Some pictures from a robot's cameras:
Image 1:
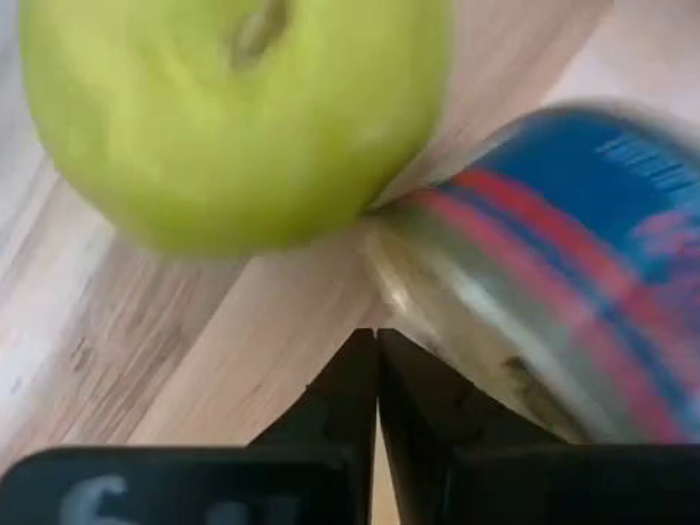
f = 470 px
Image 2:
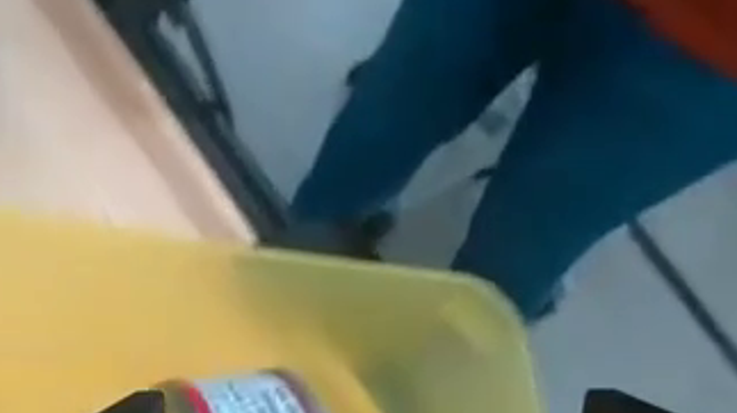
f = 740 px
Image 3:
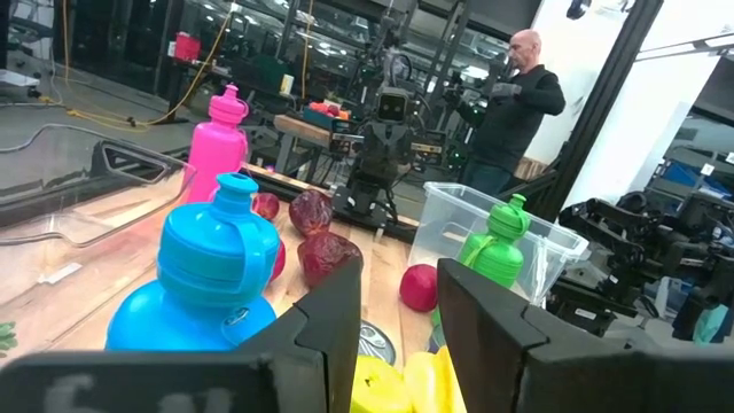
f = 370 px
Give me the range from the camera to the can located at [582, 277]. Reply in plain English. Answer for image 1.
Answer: 2.6 in or so.
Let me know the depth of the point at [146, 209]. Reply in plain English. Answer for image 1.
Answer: Estimated at 2.7 in.
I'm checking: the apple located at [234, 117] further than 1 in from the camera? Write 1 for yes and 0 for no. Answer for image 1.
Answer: 1
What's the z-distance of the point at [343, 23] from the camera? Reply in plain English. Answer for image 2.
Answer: 69.2 in from the camera.
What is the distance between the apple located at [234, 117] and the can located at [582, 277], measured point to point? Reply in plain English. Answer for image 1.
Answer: About 2.1 in.
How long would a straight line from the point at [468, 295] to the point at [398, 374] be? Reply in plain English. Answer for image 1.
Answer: ~0.8 in
